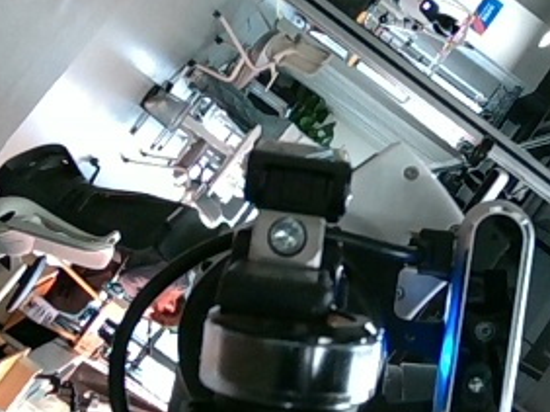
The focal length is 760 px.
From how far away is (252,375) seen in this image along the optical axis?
227 millimetres

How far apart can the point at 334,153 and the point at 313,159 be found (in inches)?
0.69

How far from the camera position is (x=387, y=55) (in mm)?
1302

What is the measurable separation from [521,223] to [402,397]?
0.08m

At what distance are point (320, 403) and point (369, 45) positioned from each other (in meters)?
1.14

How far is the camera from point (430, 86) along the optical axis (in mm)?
1313

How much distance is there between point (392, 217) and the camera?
1.058 ft

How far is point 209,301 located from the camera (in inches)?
10.56

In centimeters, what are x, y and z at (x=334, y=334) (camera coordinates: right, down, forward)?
(1.8, 3.9, 23.2)

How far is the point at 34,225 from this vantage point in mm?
2123

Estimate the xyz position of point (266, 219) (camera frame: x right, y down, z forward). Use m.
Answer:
(-0.003, 0.004, 0.260)

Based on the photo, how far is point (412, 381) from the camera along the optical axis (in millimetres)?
297

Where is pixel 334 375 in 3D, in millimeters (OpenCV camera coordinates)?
(18, 50, 228)

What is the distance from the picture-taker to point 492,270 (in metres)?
0.29

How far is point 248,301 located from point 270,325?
1.0 centimetres

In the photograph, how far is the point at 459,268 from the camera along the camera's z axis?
11.20 inches

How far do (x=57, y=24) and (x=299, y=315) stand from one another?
1038 mm
